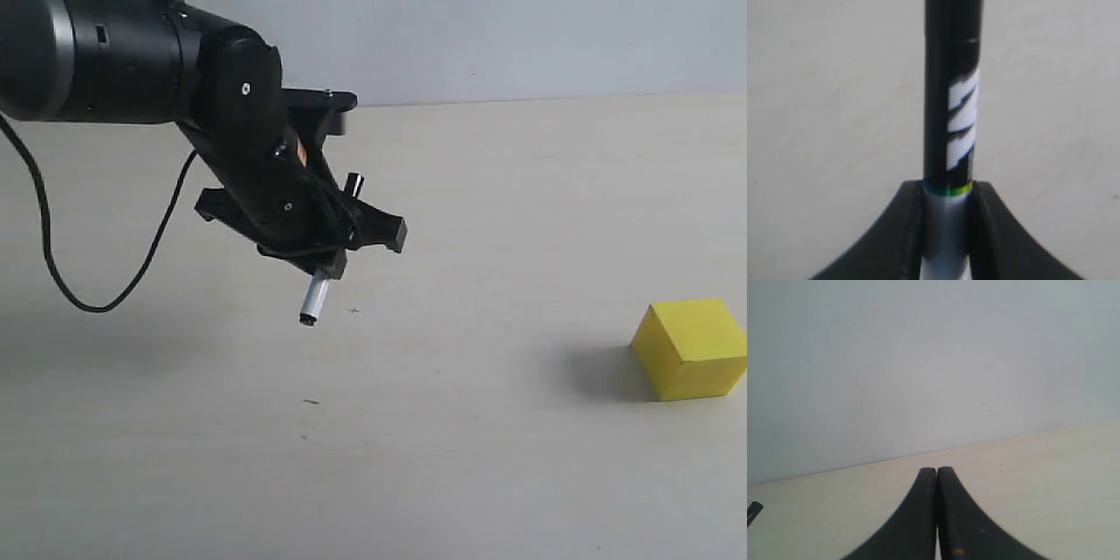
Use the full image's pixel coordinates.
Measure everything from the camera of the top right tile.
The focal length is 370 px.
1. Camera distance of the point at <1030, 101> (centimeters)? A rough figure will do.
21
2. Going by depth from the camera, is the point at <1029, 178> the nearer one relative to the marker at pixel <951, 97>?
No
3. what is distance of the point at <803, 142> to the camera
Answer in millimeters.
200
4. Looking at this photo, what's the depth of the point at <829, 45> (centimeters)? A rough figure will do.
20
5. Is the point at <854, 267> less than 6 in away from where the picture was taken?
Yes
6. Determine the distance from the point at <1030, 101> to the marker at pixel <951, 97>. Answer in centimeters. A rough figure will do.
13
